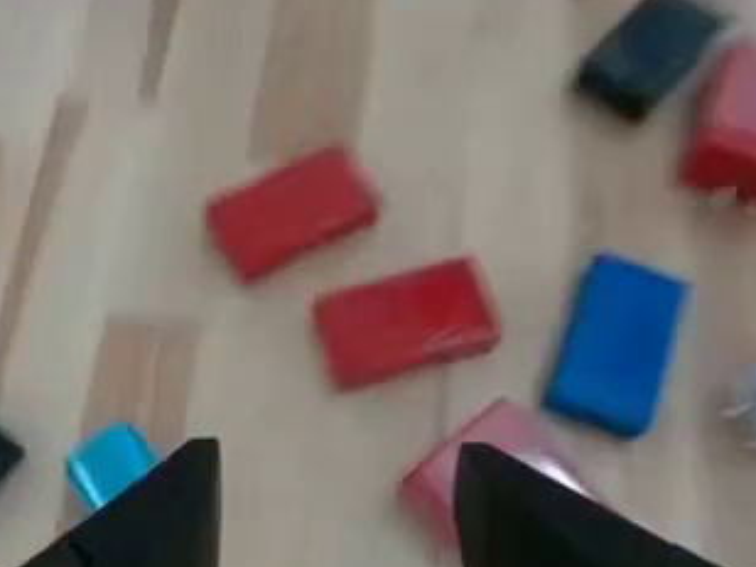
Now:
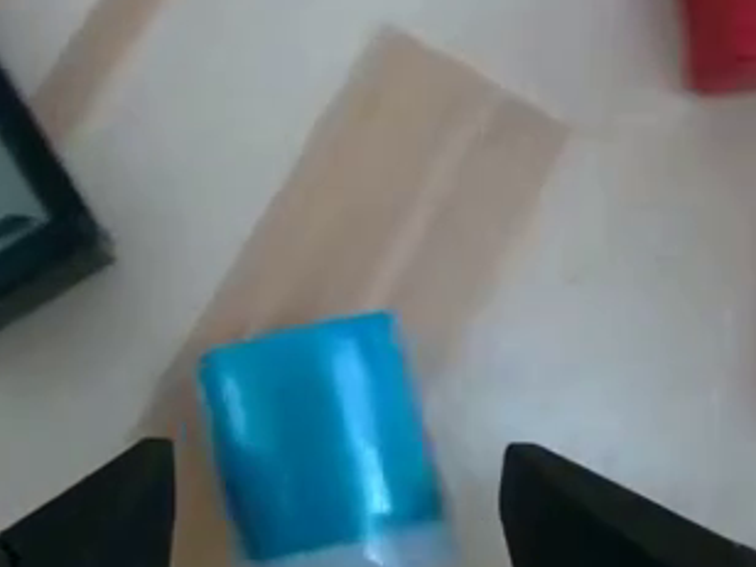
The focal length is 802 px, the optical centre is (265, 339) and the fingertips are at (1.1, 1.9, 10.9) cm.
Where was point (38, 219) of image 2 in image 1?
out of view
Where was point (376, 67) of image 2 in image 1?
[108, 330]
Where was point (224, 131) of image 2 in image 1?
[56, 381]
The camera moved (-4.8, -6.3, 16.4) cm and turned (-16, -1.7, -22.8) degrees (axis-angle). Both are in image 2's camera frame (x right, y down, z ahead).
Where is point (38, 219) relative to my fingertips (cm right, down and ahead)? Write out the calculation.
Match in image 1: out of view, so can't triangulate
Depth by eye ≈ 12.1 cm
Right of the camera = (x - centre x) · depth / focal length = (38 - 265) · 12.1 / 802 = -3.4 cm
Down from the camera = (y - centre y) · depth / focal length = (219 - 339) · 12.1 / 802 = -1.8 cm
Offset = (right, down, depth) - fingertips = (-3.4, -1.8, 12.1) - (1.1, 1.9, 10.9) = (-4.5, -3.7, 1.2) cm
Between the fingers? no
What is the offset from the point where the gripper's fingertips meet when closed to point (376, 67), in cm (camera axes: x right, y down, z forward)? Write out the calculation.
Match in image 1: (108, 330)
Lens distortion: small
Corrected for the turn = (108, 330) rotated by (16, 1.7, 22.8) degrees = (187, 46)
Parallax in x = 187 - 376 = -189 px
Pixels from centre = 187 - 265 = -78 px
Depth = (focal length · move right - pixels from centre · move ahead) / parallax = (802 · (-4.8) - (-78) · 16.4) / (-189) = (-3849.6 - (-1279.2)) / (-189) = -2570.4 / (-189) = 13.6 cm
Right of the camera = (x - centre x) · depth / focal length = (376 - 265) · 13.6 / 802 = 1.9 cm
Down from the camera = (y - centre y) · depth / focal length = (67 - 339) · 13.6 / 802 = -4.6 cm
Offset = (right, down, depth) - fingertips = (1.9, -4.6, 13.6) - (1.1, 1.9, 10.9) = (0.8, -6.5, 2.7) cm
Between the fingers? no
